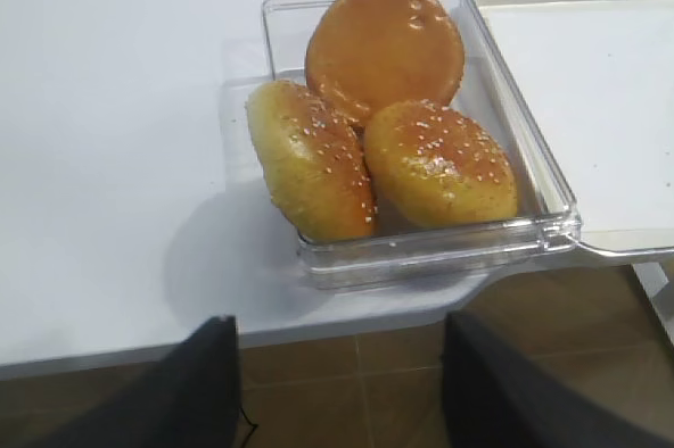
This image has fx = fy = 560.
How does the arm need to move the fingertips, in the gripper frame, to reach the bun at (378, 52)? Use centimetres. right 2.6 / up 5.6 / forward 24.7
